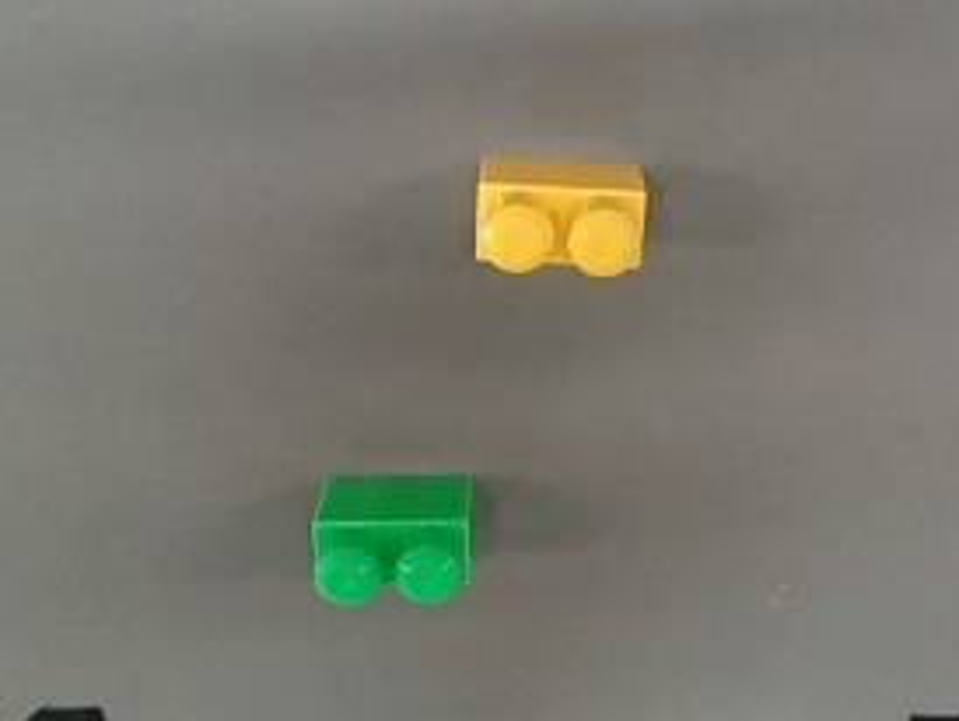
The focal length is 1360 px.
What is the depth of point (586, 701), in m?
0.624
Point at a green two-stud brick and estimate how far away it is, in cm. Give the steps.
Position in the image: (383, 533)
Endpoints: (313, 540), (470, 540)
Size in pixels = 470 - 313 = 157 px
Physical size ~ 6.3 cm
Depth = focal length * physical size / size in pixels = 1360 * 6.3 / 157 = 54.6 cm
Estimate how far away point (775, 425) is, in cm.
58.2
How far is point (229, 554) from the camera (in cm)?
58.8
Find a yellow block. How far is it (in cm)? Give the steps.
Position in the image: (544, 211)
Endpoints: (476, 213), (644, 220)
Size in pixels = sqrt((644 - 476)**2 + (220 - 213)**2) = 168 px
Physical size ~ 6.2 cm
Depth = focal length * physical size / size in pixels = 1360 * 6.2 / 168 = 50.2 cm
